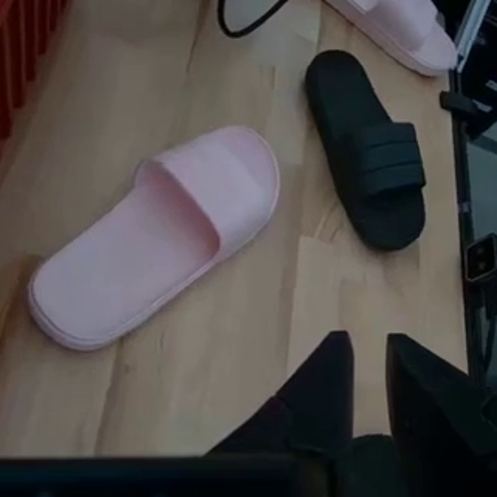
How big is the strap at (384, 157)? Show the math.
True span: about 7.3 cm
Endpoints: (378, 126), (392, 193)
Span in the image = sqrt((392 - 378)^2 + (193 - 126)^2) = 68 px
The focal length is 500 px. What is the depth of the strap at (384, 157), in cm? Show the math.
Depth = focal length * true span / span in the image = 500 * 7.3 / 68 = 53.7 cm
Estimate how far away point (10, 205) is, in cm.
38.6
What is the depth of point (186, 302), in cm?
41.9
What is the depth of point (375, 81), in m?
0.624
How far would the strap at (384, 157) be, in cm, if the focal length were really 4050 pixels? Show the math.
Depth = focal length * true span / span in the image = 4050 * 7.3 / 68 = 434.8 cm
